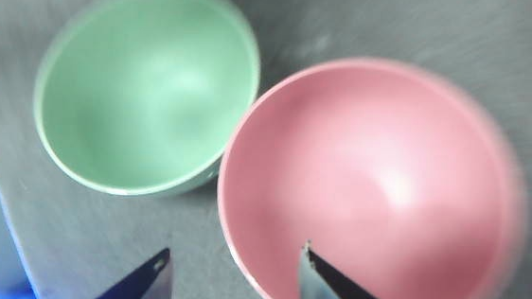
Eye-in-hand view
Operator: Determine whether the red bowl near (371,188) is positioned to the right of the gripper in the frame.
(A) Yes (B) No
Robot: (A) Yes
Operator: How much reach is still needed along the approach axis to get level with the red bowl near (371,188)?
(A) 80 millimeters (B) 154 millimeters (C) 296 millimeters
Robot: (B) 154 millimeters
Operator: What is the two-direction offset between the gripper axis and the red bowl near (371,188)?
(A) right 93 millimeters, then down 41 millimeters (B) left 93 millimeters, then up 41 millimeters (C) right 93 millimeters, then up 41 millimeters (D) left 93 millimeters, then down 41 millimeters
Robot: (A) right 93 millimeters, then down 41 millimeters
